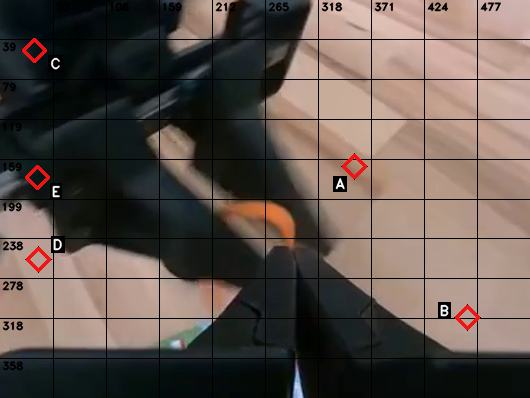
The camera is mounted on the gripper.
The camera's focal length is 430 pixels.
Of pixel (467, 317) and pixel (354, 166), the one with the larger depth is pixel (354, 166).
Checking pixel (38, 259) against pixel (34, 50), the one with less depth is pixel (34, 50).
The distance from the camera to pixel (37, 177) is 12.0 centimetres.
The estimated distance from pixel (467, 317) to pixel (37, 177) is 23.5 centimetres.
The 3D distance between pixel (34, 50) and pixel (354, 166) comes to 22.9 centimetres.
